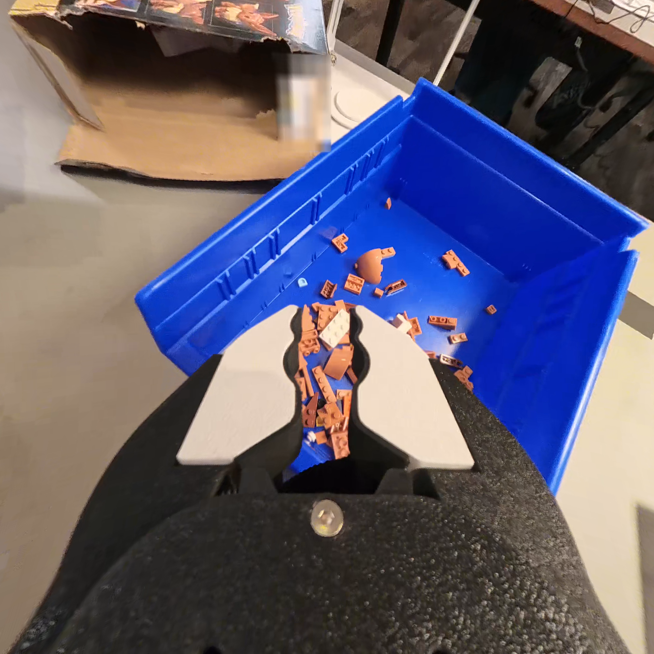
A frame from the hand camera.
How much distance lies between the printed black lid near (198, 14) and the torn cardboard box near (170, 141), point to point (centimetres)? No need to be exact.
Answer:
They're about 11 centimetres apart.
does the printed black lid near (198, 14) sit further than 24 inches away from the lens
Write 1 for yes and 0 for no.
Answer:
0
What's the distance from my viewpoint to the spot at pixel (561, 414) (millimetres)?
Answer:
It's roughly 148 millimetres from the lens.
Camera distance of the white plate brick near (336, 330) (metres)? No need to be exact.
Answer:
The depth is 0.23 metres.
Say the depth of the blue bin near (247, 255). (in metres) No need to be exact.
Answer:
Estimated at 0.18 metres.
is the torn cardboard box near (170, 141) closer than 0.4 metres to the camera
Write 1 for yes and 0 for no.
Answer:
1
